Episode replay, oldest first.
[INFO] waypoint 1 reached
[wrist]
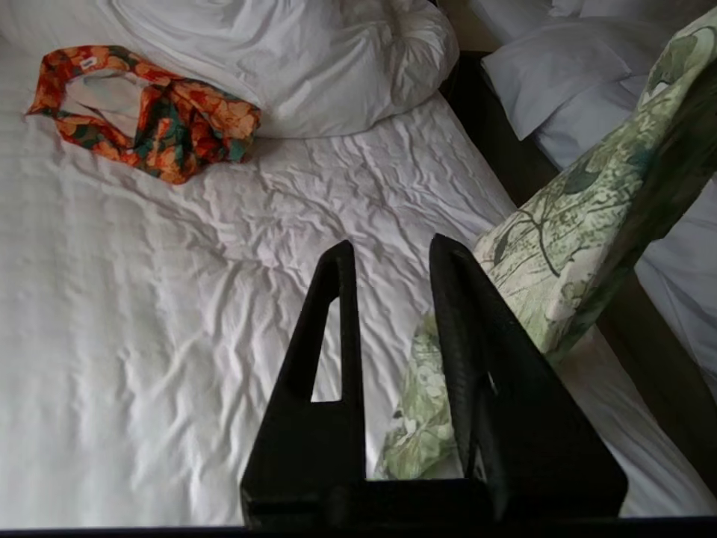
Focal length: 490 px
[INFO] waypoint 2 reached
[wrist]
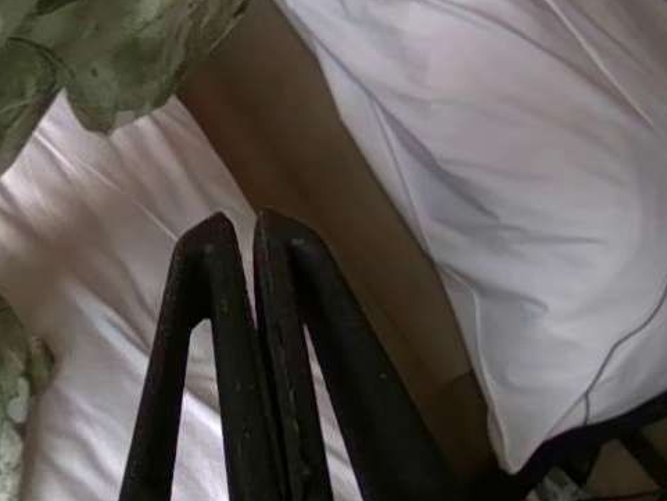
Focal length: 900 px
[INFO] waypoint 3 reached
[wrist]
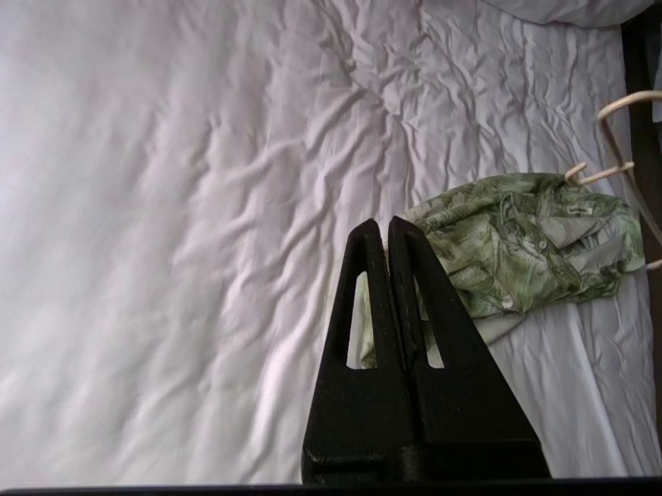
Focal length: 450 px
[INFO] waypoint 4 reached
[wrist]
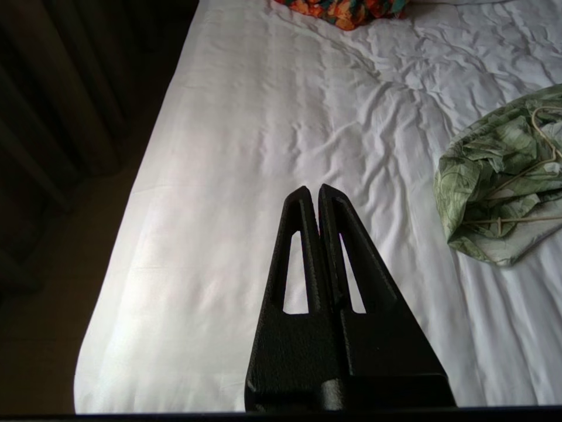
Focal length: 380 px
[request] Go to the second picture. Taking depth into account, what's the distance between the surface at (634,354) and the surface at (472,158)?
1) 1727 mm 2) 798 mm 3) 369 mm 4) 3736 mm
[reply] 3
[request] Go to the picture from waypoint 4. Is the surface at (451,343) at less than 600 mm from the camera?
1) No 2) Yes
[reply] 2
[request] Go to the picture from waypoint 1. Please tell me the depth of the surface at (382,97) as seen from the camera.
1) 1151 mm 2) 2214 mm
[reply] 1
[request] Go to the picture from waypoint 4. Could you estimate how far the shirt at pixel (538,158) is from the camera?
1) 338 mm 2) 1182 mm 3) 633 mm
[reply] 3
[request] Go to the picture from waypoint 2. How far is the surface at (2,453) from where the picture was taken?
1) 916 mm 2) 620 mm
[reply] 2
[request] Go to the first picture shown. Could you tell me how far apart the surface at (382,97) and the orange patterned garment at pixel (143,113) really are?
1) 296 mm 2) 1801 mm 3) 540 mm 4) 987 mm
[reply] 3
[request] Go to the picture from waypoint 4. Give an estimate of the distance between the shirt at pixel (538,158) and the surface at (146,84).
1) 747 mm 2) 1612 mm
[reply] 2
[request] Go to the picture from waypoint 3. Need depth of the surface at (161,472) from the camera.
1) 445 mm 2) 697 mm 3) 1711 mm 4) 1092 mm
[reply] 1
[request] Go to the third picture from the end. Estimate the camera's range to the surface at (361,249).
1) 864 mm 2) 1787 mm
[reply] 2
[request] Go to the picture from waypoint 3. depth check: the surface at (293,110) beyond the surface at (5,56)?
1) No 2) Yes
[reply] 2
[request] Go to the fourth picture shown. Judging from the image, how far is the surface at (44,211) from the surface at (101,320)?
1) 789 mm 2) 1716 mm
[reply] 1
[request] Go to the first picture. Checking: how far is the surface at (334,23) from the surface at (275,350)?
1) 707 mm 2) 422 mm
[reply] 1
